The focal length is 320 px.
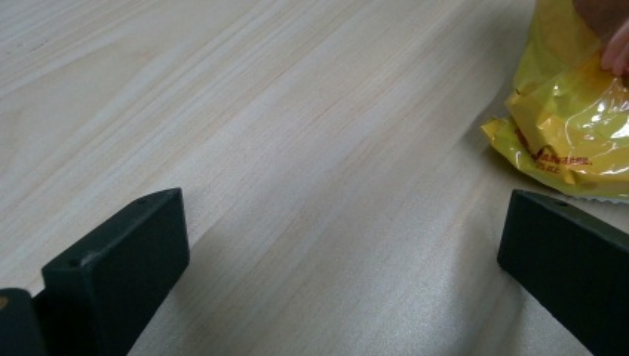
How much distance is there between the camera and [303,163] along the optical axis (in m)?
0.11

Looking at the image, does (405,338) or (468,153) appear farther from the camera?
(468,153)

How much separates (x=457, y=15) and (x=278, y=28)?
8.2cm

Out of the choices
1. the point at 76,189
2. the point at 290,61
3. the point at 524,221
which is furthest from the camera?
the point at 290,61

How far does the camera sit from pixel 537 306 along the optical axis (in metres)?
0.09

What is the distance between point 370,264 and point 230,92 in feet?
0.27

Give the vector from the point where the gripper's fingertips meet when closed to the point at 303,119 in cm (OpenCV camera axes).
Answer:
(-1.4, -2.9, 0.6)

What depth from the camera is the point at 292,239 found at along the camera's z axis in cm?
9.9

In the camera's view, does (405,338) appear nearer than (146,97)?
Yes

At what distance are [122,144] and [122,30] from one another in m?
0.06

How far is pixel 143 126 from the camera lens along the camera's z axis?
11.9 cm

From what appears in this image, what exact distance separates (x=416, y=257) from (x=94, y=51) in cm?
15.3

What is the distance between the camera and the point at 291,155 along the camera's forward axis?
4.45 inches

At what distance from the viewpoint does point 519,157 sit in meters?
0.10

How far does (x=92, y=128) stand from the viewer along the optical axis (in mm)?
119

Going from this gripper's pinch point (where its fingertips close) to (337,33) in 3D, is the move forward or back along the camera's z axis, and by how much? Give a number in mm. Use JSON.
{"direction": "forward", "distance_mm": 27}

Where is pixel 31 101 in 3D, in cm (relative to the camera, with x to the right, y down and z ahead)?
(-11.0, -3.0, 12.4)

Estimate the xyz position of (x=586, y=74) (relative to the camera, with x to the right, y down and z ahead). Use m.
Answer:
(0.071, -0.027, 0.083)

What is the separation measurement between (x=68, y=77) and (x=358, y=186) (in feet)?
0.41

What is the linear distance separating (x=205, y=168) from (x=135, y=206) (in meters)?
0.04

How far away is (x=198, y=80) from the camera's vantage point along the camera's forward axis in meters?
0.13

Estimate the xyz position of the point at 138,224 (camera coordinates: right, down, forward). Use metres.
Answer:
(-0.035, 0.009, 0.063)

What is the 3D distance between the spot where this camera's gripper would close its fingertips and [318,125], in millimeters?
29

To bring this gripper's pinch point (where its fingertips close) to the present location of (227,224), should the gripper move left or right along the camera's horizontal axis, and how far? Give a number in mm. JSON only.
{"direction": "left", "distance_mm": 37}

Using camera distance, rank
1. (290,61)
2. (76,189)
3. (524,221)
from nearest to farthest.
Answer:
(524,221)
(76,189)
(290,61)

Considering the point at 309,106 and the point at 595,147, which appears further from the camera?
the point at 309,106

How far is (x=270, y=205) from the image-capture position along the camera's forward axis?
105 mm
